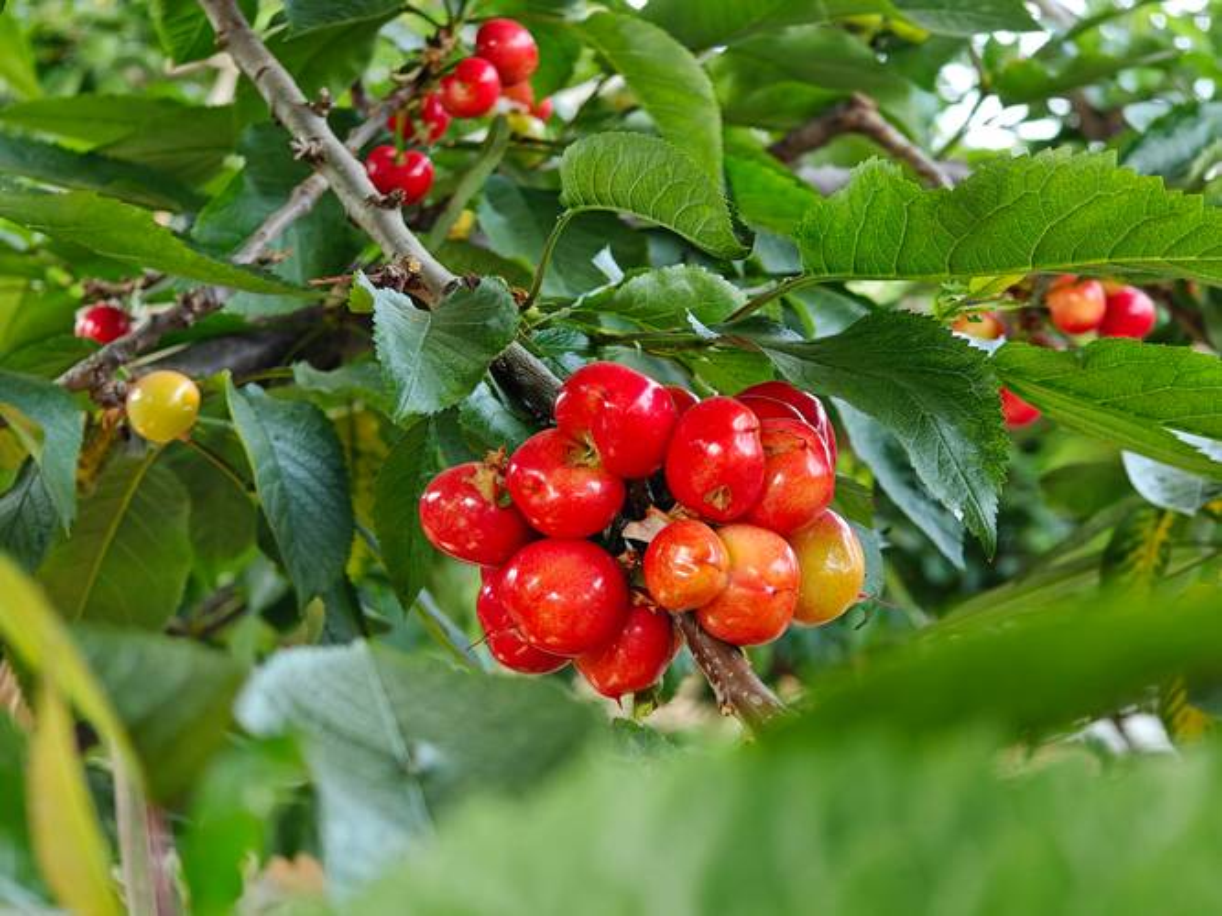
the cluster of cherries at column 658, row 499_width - 0.074 metres
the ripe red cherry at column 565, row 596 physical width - 0.024 metres
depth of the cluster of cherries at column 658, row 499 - 0.428 metres
